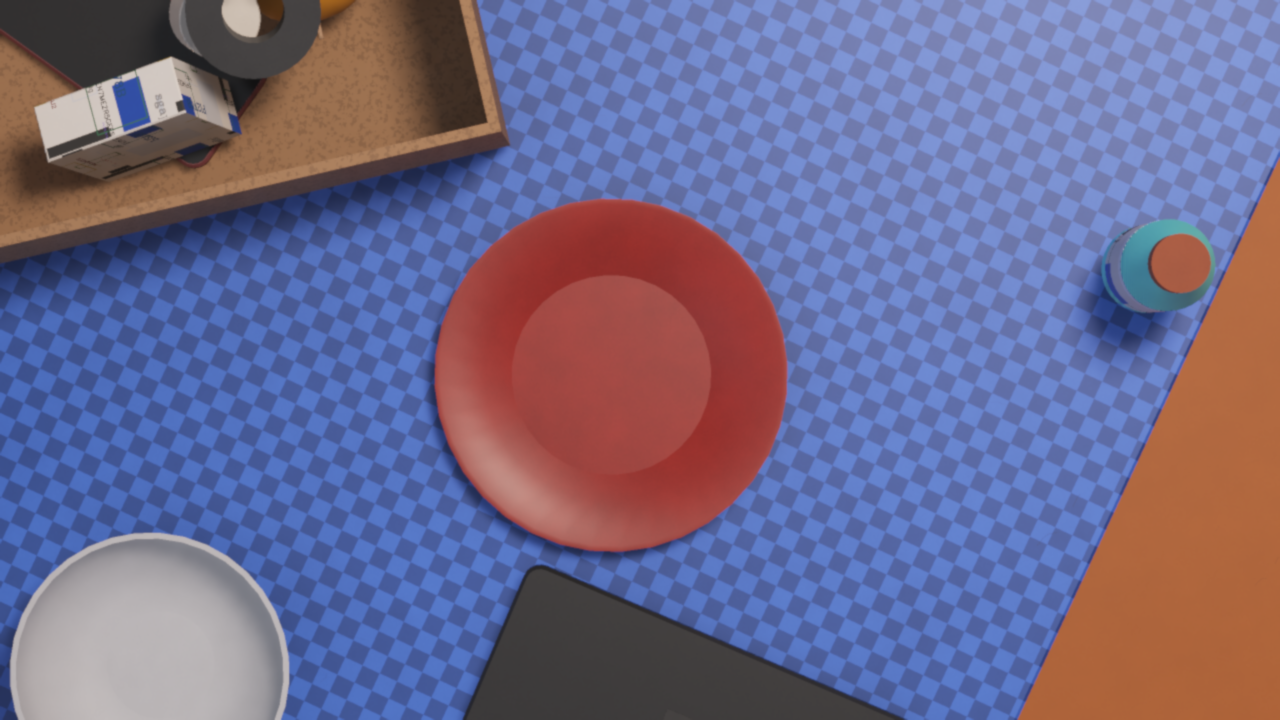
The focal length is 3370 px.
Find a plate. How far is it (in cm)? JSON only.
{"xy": [611, 375], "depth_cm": 182.0}
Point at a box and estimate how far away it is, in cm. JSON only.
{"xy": [137, 120], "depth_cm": 173.1}
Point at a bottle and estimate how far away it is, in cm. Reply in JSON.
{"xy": [1158, 266], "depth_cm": 170.2}
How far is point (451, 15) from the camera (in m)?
1.82
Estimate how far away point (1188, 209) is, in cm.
182.4
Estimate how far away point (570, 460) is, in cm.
182.1
